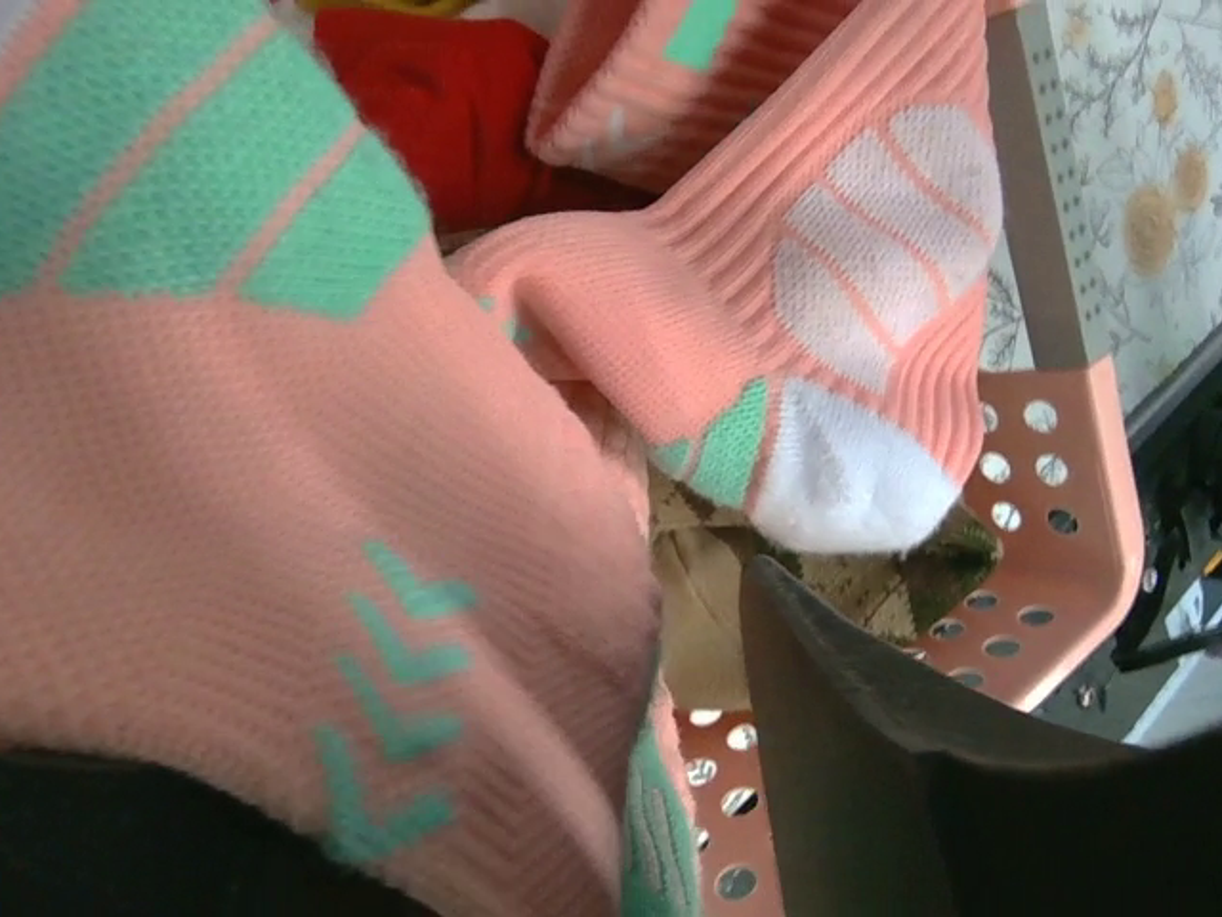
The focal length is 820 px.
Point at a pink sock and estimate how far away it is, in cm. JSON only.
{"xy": [762, 310], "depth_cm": 14.9}
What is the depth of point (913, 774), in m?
0.068
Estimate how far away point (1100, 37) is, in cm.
32.0
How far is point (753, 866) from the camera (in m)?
0.165
